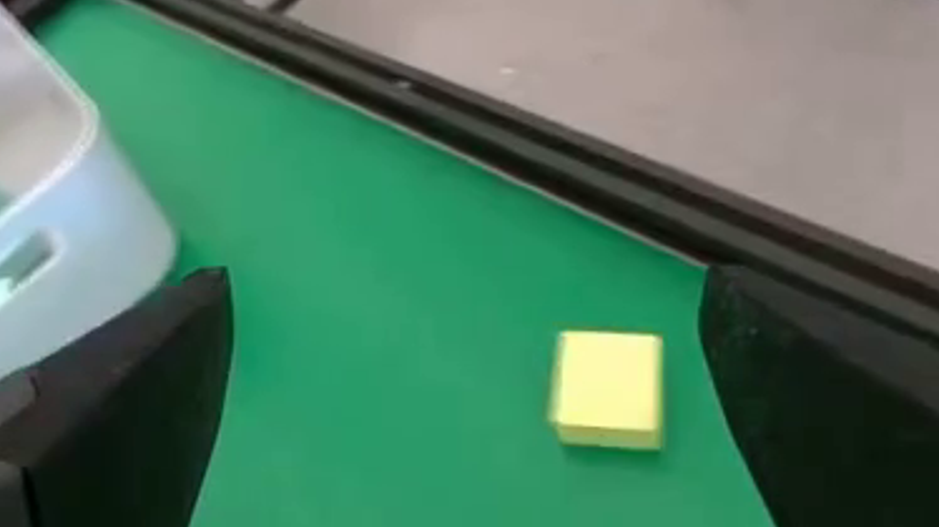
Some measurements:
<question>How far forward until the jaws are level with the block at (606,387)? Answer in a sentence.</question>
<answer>The approach-axis offset between the TCP and the block at (606,387) is 106 mm.</answer>
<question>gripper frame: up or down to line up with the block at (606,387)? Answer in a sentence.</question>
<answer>For pointing at the block at (606,387), the required vertical shift in the end effector's frame is down.</answer>
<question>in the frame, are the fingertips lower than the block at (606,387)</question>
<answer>No.</answer>
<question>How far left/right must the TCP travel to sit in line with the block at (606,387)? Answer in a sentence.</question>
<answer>The horizontal offset in the image from the tool tip to the block at (606,387) is 55 mm right.</answer>
